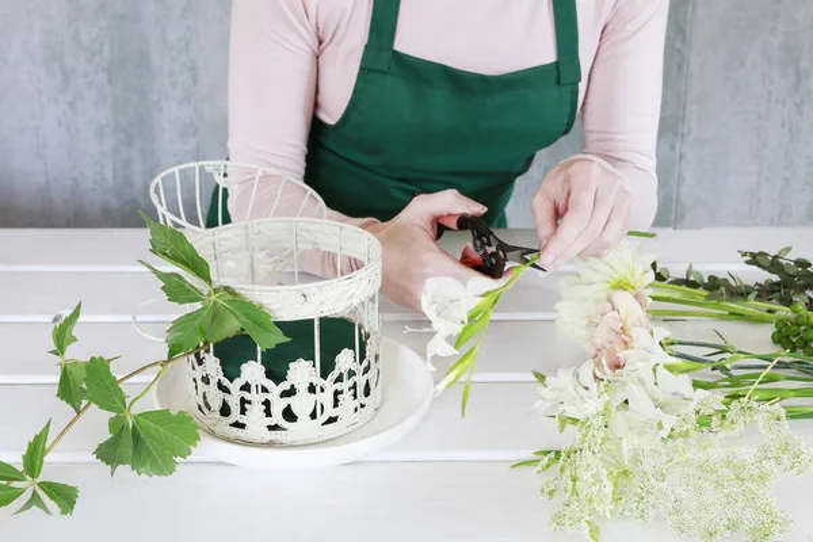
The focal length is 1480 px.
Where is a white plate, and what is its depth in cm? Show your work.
Location: (340, 449)
Endpoints: (159, 405), (430, 403)
Apparent size = √((430 − 159)² + (405 − 403)²) = 271 px
Physical size ≈ 23.3 cm
Distance = focal length × physical size ÷ apparent size = 1480 × 23.3 ÷ 271 = 127.2 cm
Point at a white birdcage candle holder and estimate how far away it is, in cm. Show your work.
Location: (294, 301)
Endpoints: (235, 165), (321, 439)
Apparent size = √((321 − 235)² + (439 − 165)²) = 287 px
Physical size ≈ 24.1 cm
Distance = focal length × physical size ÷ apparent size = 1480 × 24.1 ÷ 287 = 124.3 cm
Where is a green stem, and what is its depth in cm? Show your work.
Location: (121, 381)
Endpoints: (44, 454), (243, 332)
Apparent size = √((243 − 44)² + (454 − 332)²) = 233 px
Physical size ≈ 18.7 cm
Distance = focal length × physical size ÷ apparent size = 1480 × 18.7 ÷ 233 = 118.8 cm
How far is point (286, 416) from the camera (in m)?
1.234
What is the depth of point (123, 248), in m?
1.748
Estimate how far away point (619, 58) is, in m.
1.808
